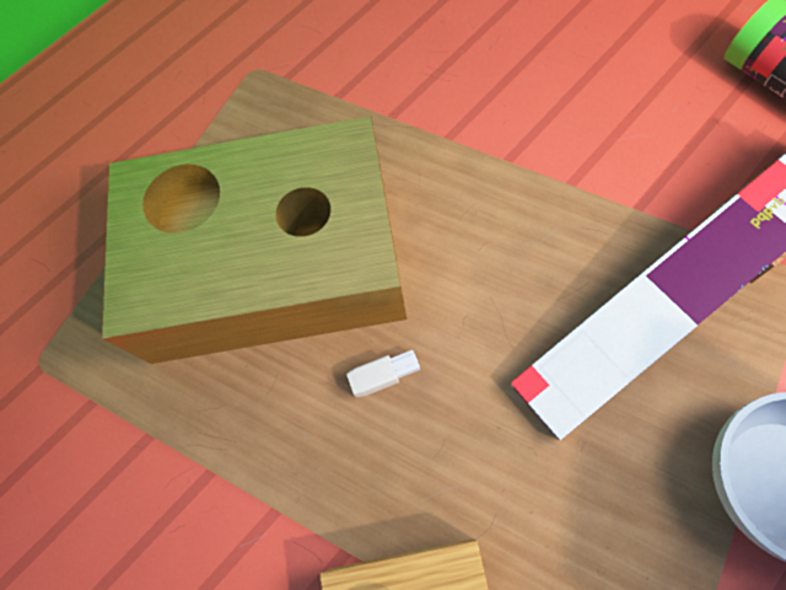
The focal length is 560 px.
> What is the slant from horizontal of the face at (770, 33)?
41 degrees
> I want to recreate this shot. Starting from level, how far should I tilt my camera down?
68 degrees
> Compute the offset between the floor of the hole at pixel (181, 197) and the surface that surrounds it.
2.3 centimetres
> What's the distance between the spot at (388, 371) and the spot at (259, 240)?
11.0 centimetres
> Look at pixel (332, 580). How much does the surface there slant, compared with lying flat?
0 degrees
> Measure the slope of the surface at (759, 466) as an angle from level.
0 degrees
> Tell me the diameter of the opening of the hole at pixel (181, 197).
4.9 centimetres
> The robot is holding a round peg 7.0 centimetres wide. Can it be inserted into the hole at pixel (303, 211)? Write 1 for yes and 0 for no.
0
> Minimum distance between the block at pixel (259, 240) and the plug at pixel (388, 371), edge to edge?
2.4 centimetres
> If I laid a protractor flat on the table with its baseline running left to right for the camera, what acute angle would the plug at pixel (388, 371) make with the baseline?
21 degrees
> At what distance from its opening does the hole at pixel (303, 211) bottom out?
3.9 centimetres
